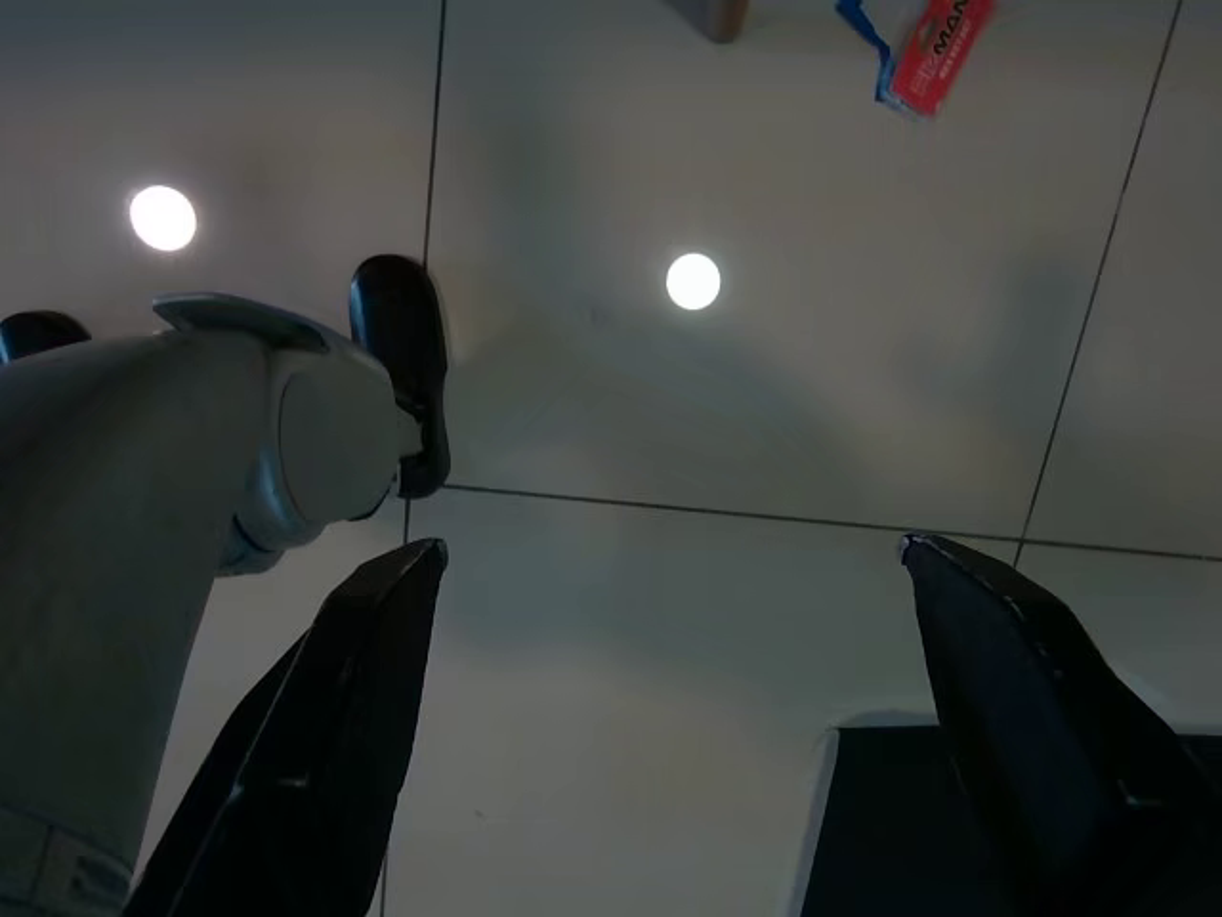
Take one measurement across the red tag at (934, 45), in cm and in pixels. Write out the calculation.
Actual size ~ 4.4 cm
Edges: (914, 34), (962, 60)
Apparent size = sqrt((962 - 914)**2 + (60 - 34)**2) = 55 px
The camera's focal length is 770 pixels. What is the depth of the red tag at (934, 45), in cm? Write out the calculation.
Depth = focal length * actual size / apparent size = 770 * 4.4 / 55 = 61.6 cm
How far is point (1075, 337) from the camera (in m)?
0.671
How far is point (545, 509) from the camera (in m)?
0.664
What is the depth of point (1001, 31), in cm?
59.7
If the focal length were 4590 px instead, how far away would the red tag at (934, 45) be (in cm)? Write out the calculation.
Depth = focal length * actual size / apparent size = 4590 * 4.4 / 55 = 367.2 cm
